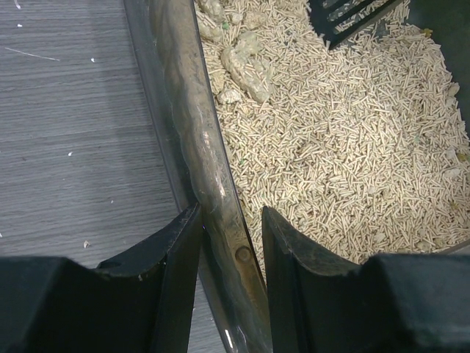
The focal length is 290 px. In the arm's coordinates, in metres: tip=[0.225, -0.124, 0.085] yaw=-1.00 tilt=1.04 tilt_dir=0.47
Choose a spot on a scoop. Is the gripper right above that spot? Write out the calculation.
Scoop: pixel (345, 18)
Going straight down, the gripper lands at: (230, 210)
Offset right in the picture: about 0.106 m
Offset up in the picture: about 0.165 m
Picture right, in the arm's axes = (cos(yaw), sin(yaw)) = (cos(-1.00), sin(-1.00)) = (0.540, -0.841)
Picture up, in the arm's axes = (-sin(yaw), cos(yaw)) = (0.841, 0.540)
Move = offset right * picture right + offset up * picture up = 0.106 * (0.540, -0.841) + 0.165 * (0.841, 0.540) = (0.196, 0.000) m
New position = tip + move = (0.225, -0.124) + (0.196, 0.000) = (0.421, -0.124) m
Length of the move = sqrt(0.196^2 + 0.000^2) = 0.196 m
Lined up (within 0.02 m)? 0.196 >= 0.02, so no
